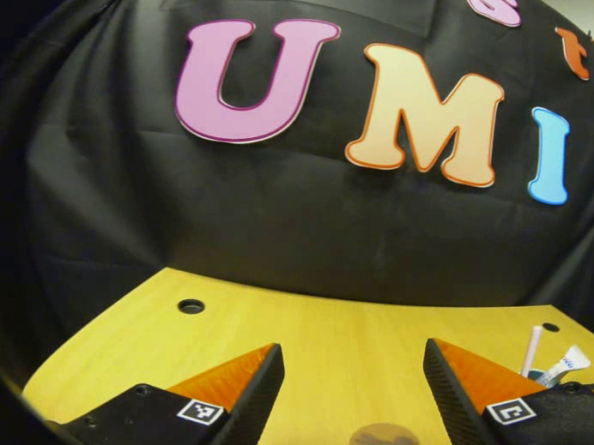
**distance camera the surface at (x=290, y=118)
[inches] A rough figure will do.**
Approximately 19 in.

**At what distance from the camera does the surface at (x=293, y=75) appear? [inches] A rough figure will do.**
Approximately 18 in.

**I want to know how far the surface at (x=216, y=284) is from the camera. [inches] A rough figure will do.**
Approximately 24 in.

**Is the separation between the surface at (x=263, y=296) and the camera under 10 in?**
No.

